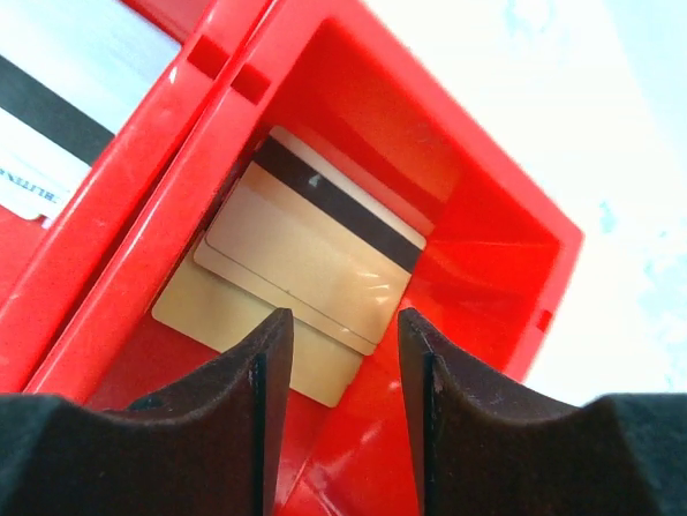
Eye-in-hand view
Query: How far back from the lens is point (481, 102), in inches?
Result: Its depth is about 8.9 inches.
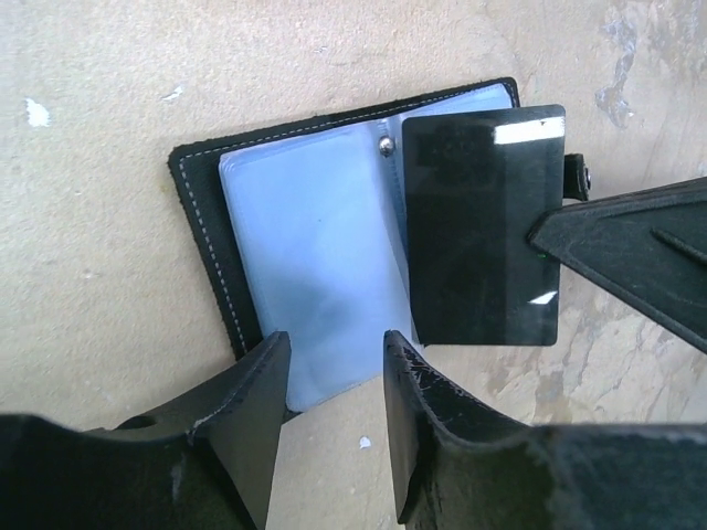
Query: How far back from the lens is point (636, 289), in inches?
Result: Its depth is about 5.4 inches.
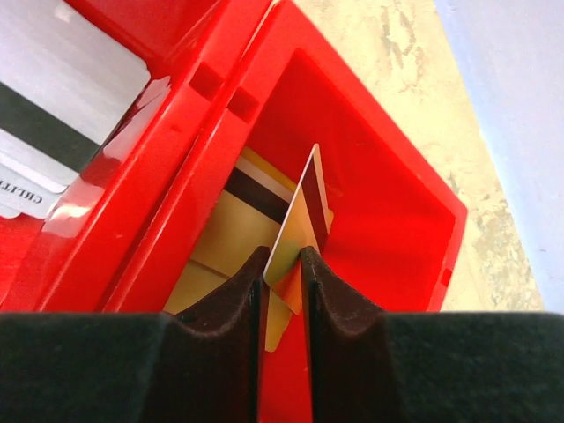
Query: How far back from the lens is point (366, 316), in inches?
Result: Its depth is about 2.9 inches.
